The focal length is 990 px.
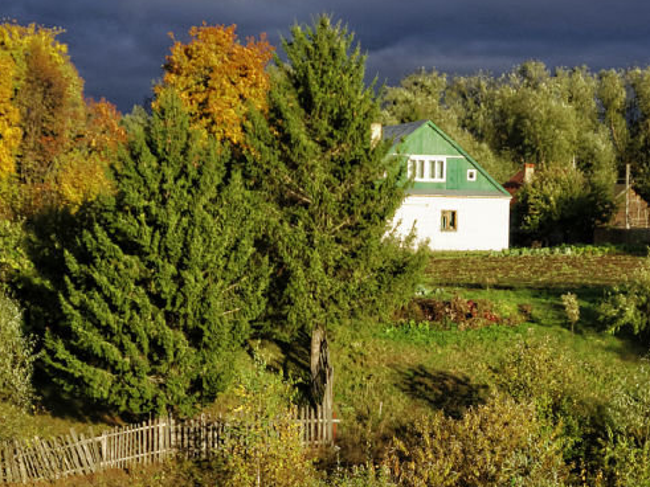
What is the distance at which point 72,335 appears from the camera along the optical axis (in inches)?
1040

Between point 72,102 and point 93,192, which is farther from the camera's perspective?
point 72,102

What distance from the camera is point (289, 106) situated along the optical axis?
2795 cm

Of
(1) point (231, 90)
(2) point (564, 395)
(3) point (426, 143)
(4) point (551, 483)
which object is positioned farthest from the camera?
(3) point (426, 143)

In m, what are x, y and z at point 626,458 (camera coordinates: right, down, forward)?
(5.94, 4.30, 20.32)

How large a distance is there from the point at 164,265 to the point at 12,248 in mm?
7249

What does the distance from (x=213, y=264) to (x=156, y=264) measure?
152 cm

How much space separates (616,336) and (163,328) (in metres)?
16.2

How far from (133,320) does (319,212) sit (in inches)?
248

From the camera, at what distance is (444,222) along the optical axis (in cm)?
6050

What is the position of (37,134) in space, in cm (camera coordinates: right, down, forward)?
(-1424, -545, 4818)

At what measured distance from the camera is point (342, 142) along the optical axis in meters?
28.3

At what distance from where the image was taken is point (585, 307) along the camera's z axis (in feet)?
122

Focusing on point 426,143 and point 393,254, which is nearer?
point 393,254

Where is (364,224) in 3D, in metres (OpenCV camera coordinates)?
(1.07, -0.52, 28.19)

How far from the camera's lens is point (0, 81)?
44417 millimetres

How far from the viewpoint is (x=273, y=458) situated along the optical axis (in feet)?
68.5

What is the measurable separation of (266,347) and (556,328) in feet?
33.6

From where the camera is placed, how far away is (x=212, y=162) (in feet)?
86.5

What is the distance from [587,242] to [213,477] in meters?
51.1

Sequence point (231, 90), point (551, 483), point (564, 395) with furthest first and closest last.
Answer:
point (231, 90) > point (564, 395) > point (551, 483)

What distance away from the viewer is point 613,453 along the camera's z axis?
20483 mm

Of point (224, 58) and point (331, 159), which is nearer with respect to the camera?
point (331, 159)
